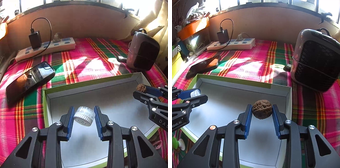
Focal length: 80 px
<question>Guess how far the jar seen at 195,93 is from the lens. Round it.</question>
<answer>5 in.</answer>
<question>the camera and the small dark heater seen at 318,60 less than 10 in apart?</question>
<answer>Yes.</answer>
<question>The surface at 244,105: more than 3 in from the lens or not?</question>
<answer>Yes.</answer>
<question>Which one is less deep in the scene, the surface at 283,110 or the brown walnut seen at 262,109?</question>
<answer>The brown walnut seen at 262,109.</answer>
